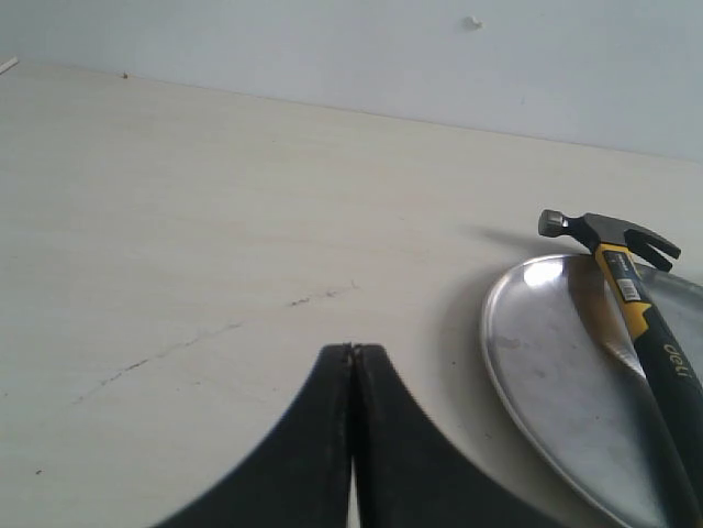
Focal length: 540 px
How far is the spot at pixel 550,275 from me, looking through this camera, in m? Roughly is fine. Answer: 0.44 meters or so.
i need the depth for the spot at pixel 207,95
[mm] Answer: About 642 millimeters.
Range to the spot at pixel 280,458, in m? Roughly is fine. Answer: That's 0.07 meters.
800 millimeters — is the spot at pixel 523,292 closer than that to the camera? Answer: yes
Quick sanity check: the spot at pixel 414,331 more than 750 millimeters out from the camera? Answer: no
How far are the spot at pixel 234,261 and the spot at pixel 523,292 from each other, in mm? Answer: I get 224 millimeters.
